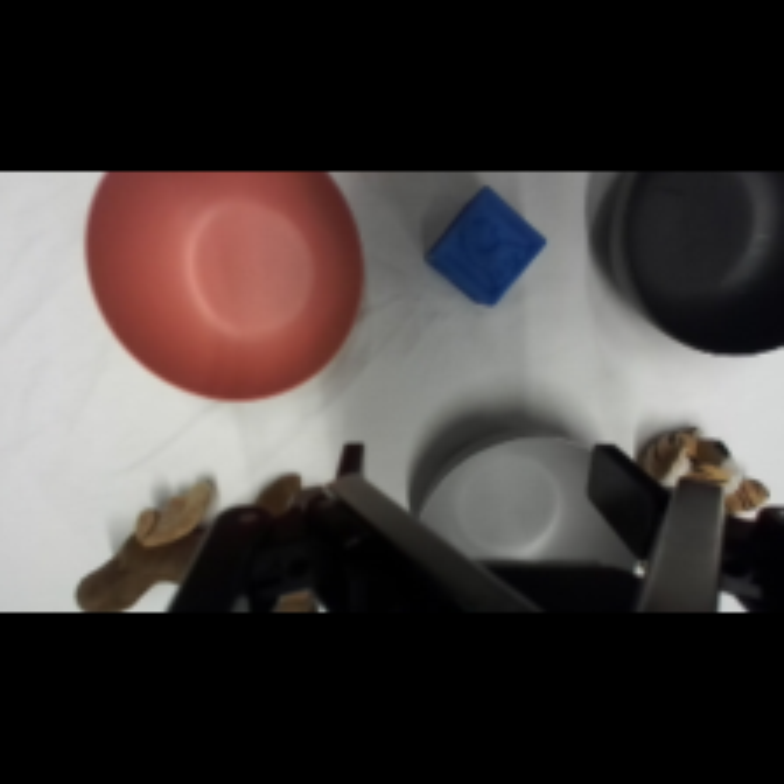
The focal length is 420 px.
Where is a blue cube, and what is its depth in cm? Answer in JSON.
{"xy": [484, 250], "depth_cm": 28.0}
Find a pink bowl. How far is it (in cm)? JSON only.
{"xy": [222, 285], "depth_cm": 32.2}
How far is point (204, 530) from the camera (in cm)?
36.3
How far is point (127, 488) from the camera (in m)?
0.361
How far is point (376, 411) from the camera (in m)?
0.351
